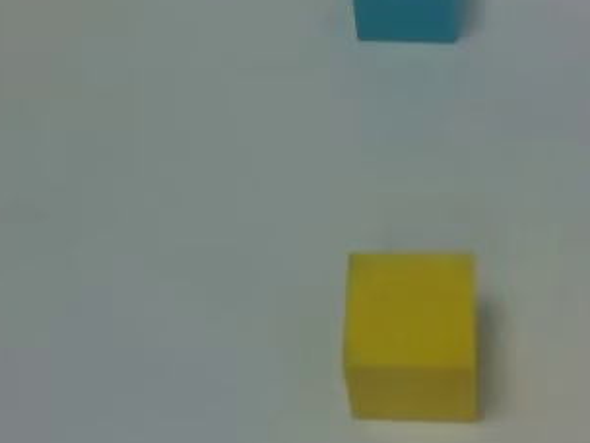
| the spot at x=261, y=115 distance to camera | 0.463 metres. |
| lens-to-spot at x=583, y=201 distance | 0.419 metres. |
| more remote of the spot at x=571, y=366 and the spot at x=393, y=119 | The spot at x=393, y=119. |
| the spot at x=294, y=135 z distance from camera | 0.455 metres. |
